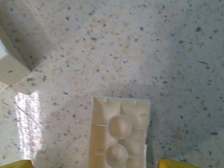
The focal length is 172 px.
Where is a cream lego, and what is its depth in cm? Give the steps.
Pixel: (118, 151)
Opposite edges: (88, 152), (145, 155)
Size in pixels = sqrt((145 - 88)^2 + (155 - 152)^2) = 57 px
True size: about 3.7 cm
Distance from the camera = focal length * true size / size in pixels = 172 * 3.7 / 57 = 11.2 cm
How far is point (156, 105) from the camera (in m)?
0.115
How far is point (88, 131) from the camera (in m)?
0.115
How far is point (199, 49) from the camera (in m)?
0.118
